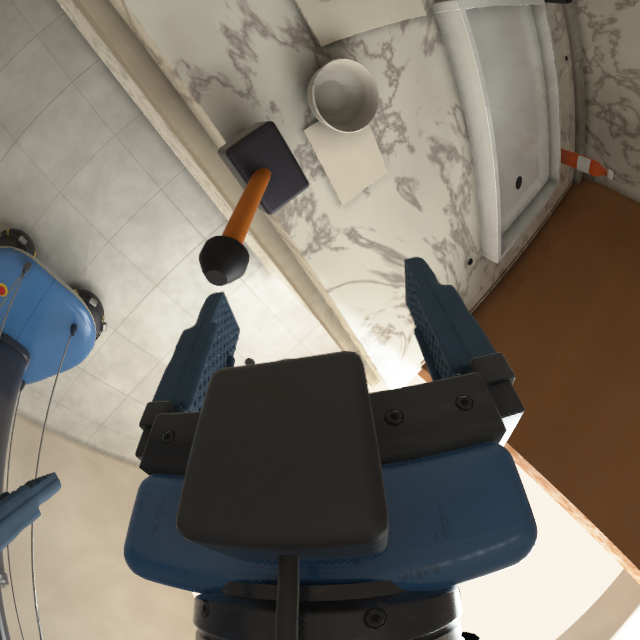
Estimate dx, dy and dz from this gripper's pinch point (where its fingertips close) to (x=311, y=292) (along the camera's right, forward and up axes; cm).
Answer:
(-1.4, 40.7, 3.9)

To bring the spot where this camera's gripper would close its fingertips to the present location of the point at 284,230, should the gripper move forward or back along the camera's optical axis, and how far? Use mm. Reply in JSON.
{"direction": "forward", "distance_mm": 251}

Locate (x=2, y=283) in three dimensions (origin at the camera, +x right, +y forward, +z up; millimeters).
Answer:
(-1032, 572, 119)

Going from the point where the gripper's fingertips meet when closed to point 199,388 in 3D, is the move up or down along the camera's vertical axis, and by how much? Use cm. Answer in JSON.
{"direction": "down", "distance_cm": 4.0}

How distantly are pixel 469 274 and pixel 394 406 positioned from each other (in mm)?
798

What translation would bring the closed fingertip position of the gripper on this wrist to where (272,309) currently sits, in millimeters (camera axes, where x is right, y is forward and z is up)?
(-255, 1449, 44)

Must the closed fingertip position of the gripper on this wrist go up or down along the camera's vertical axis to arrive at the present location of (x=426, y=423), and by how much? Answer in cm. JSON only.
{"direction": "down", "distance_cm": 3.6}

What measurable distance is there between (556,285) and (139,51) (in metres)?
1.181

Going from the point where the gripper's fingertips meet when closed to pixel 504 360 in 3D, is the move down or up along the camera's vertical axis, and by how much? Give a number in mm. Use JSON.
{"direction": "down", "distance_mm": 25}

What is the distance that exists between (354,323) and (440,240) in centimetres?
26.4

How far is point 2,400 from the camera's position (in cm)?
49.9

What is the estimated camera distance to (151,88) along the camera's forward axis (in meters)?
0.247

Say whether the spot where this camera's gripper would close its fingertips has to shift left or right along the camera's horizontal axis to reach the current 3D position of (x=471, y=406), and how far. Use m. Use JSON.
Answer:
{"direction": "right", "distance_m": 0.038}

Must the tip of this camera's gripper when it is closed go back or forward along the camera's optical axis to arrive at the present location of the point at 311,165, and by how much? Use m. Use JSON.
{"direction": "forward", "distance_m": 0.206}

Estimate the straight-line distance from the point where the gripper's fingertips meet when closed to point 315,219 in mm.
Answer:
289

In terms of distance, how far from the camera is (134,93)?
0.571 m

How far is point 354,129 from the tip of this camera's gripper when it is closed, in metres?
0.284

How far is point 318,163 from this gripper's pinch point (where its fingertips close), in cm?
28.9

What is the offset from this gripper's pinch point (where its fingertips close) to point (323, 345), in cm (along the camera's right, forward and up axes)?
(2.5, 183.3, -18.3)

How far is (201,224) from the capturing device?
115.9 cm
